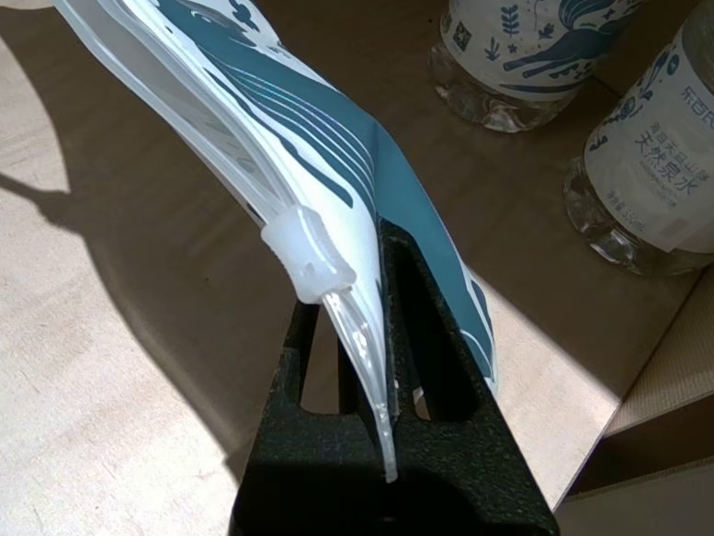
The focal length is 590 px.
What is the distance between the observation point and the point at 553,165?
0.277 m

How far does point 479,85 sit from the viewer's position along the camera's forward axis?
10.05 inches

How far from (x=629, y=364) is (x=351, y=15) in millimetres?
203

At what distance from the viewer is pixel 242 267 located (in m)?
0.209

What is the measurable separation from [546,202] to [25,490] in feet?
0.734

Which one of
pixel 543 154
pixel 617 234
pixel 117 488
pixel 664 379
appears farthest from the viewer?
pixel 543 154

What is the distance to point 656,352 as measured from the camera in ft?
0.779

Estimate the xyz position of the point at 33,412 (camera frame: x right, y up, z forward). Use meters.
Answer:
(-0.096, -0.043, 0.167)

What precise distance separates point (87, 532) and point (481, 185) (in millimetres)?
196

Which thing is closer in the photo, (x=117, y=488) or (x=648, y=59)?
(x=117, y=488)

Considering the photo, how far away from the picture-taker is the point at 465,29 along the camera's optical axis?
244 millimetres

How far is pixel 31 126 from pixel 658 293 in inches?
10.22

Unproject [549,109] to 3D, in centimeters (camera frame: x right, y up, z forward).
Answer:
(8.4, 7.0, 26.5)

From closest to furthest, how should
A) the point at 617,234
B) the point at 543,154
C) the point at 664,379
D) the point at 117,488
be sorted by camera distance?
1. the point at 117,488
2. the point at 664,379
3. the point at 617,234
4. the point at 543,154

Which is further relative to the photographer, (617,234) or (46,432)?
(617,234)

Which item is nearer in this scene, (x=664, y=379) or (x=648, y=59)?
(x=664, y=379)

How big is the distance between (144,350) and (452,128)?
16.8 cm

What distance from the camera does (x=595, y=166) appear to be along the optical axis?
239mm

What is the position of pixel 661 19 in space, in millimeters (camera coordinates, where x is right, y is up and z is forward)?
(138, 113, 275)

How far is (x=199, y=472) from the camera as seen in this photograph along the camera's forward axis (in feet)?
0.565

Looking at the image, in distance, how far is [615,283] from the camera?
0.252 metres

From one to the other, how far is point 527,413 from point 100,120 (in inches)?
7.57

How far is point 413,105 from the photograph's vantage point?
273 millimetres
